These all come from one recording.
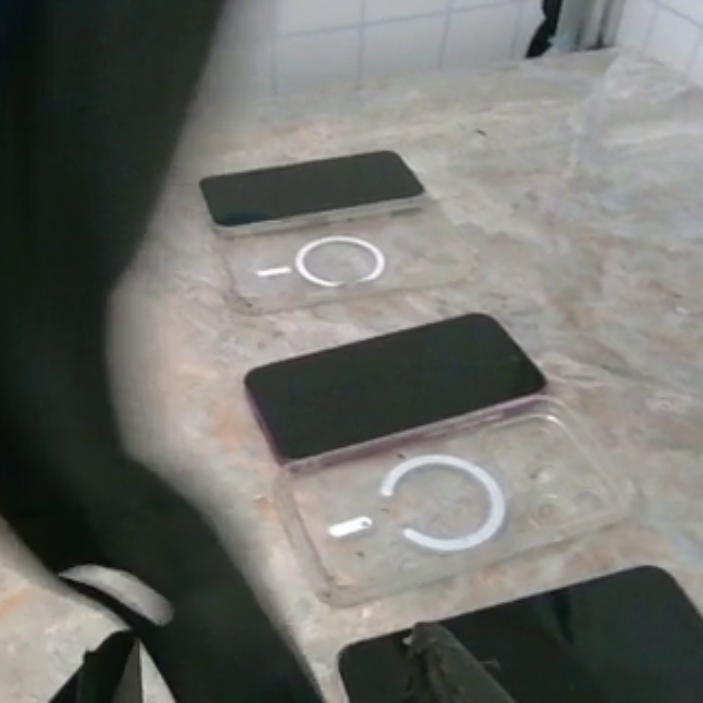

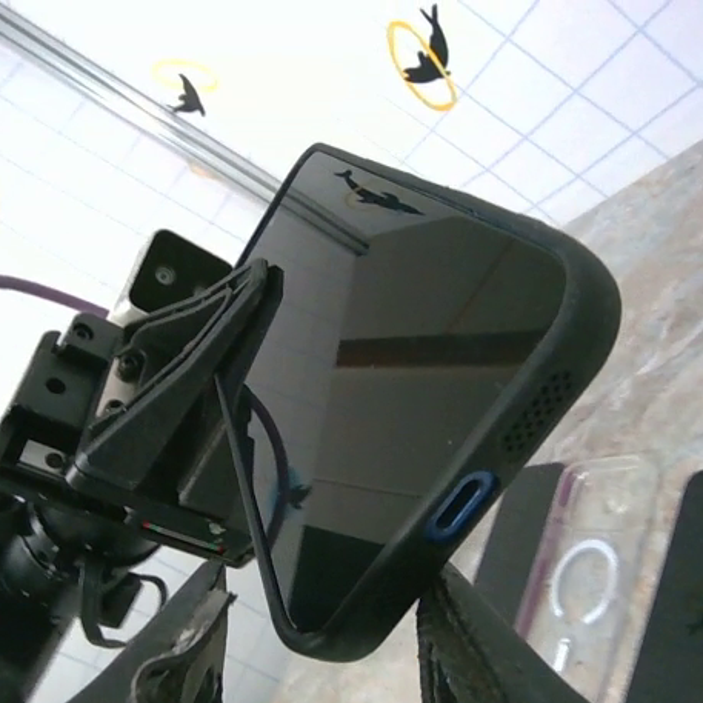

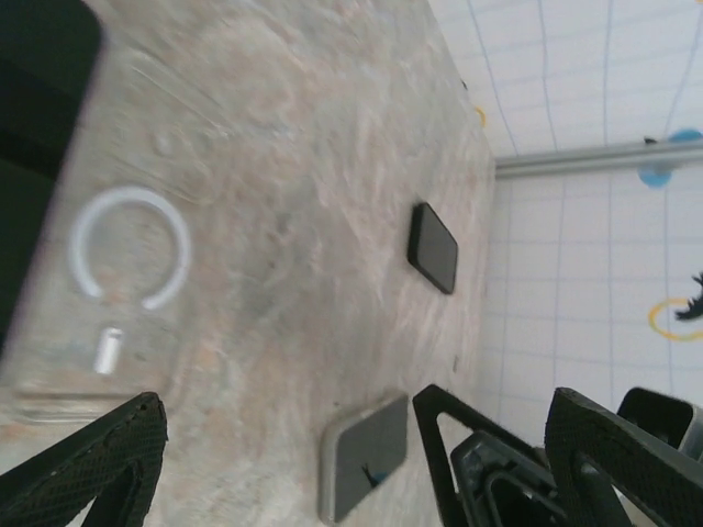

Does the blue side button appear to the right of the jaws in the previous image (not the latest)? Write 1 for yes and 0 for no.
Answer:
1
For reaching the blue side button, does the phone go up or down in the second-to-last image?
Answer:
down
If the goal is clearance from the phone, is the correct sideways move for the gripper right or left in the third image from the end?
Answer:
left
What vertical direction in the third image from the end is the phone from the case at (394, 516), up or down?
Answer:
up
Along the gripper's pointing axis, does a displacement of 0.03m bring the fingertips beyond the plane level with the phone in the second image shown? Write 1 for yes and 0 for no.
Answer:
1
